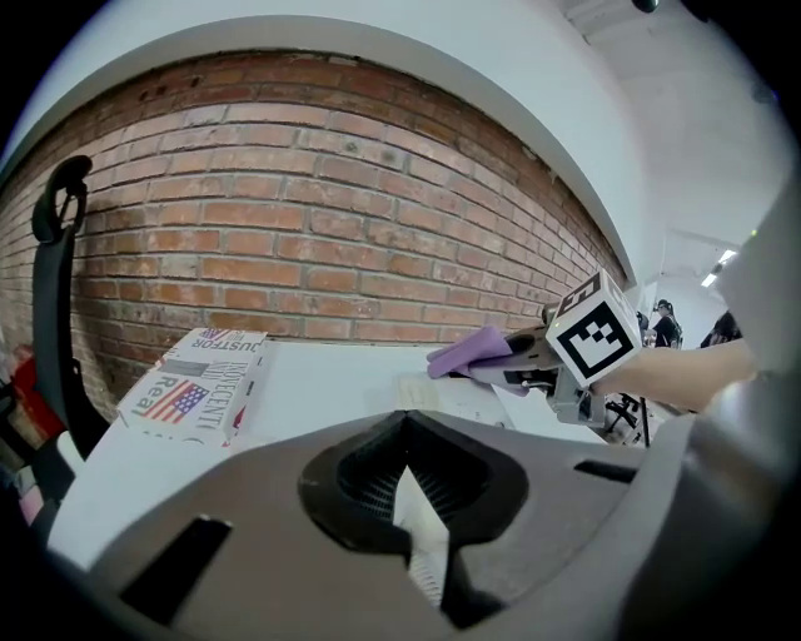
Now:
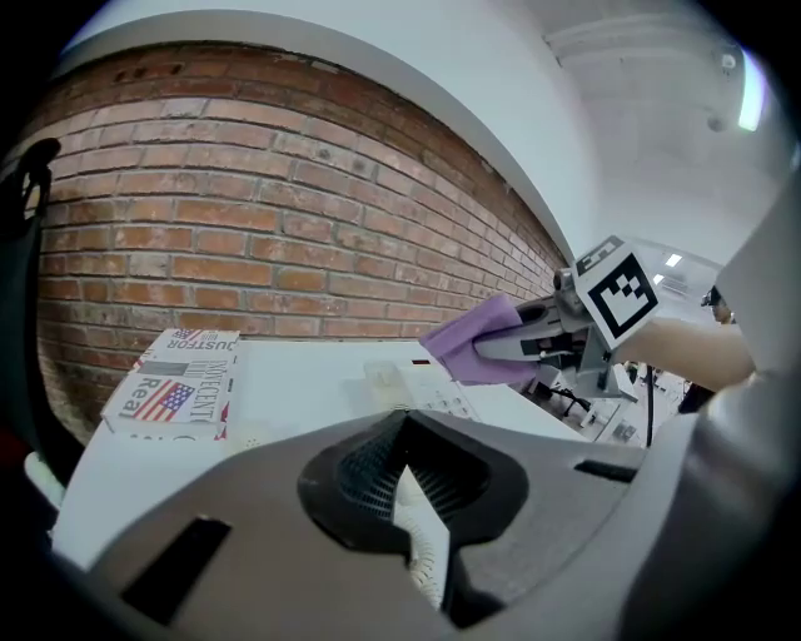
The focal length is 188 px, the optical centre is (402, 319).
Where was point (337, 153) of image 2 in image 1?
[364, 145]
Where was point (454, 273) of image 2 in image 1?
[499, 272]
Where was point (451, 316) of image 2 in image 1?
[494, 319]
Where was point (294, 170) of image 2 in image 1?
[320, 166]
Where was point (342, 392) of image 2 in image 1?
[368, 403]
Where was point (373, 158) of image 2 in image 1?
[404, 148]
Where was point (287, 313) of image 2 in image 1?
[317, 314]
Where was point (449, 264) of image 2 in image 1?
[493, 262]
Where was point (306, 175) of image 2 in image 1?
[332, 170]
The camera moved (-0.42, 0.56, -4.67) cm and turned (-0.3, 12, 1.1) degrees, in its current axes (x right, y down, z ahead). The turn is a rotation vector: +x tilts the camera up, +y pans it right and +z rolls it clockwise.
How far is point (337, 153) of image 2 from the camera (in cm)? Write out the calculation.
Same point in image 1: (364, 145)
Lens distortion: too large to triangulate
Depth ~ 34.1 cm
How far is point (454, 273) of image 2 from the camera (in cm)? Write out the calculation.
Same point in image 1: (499, 272)
Lens distortion: too large to triangulate
Depth ~ 65.8 cm
